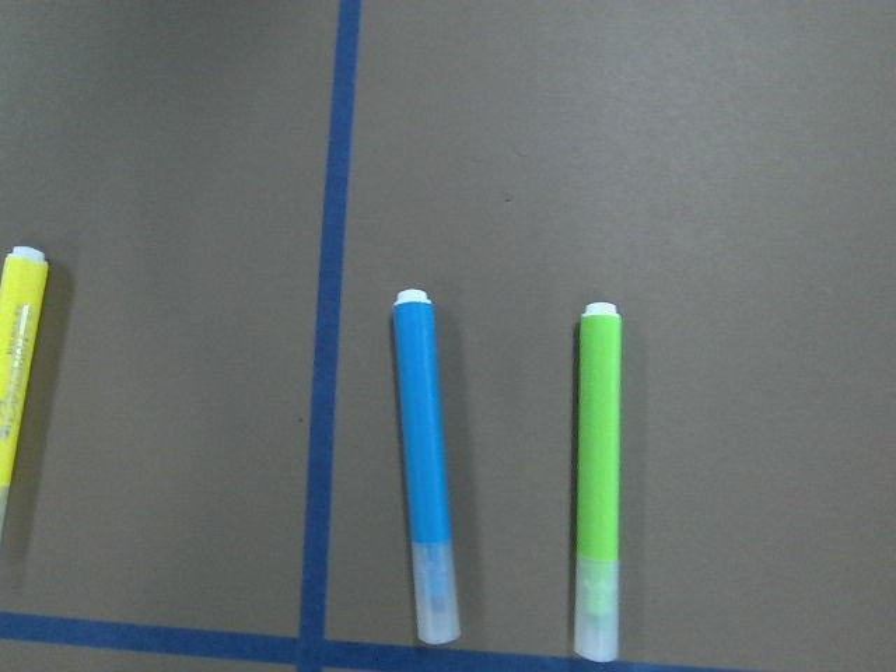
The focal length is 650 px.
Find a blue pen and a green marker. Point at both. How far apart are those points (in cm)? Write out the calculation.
Blue pen: pixel (412, 314), depth: about 24.7 cm
Green marker: pixel (595, 643), depth: about 23.5 cm
Difference in the image plane: about 13.8 cm
Depth difference = 24.7 - 23.5 = 1.2 cm
Straight-line distance = sqrt(difference in the image plane^2 + depth difference^2) = sqrt(13.8^2 + 1.2^2) = 13.9 cm
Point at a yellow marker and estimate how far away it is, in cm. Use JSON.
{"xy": [23, 283], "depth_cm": 25.6}
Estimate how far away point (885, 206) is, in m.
0.264
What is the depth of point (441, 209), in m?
0.269
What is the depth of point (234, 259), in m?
0.268
